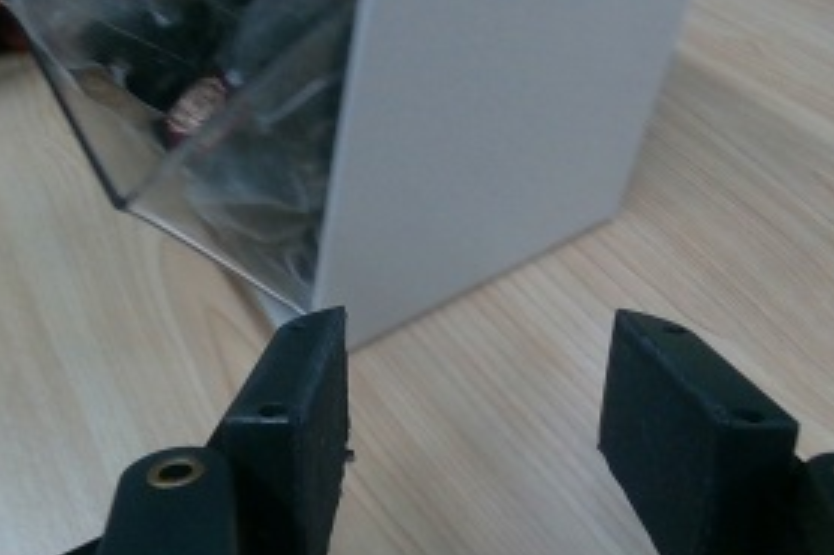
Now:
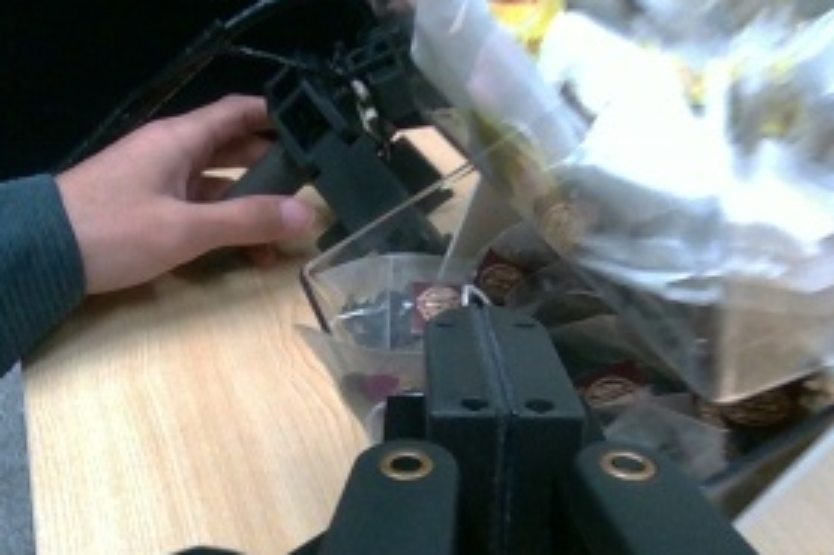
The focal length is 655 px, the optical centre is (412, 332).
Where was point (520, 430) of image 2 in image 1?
moved
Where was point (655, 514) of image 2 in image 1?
on the gripper
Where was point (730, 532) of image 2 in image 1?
on the gripper
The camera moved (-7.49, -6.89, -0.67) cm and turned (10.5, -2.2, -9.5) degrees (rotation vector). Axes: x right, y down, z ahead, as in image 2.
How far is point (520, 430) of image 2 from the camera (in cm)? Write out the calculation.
Match in image 1: it moved, so can't triangulate
Depth by eye ≈ 8.1 cm
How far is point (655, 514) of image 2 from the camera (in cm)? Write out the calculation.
Match in image 1: it moves with the camera, so can't triangulate
Depth by eye ≈ 6.4 cm
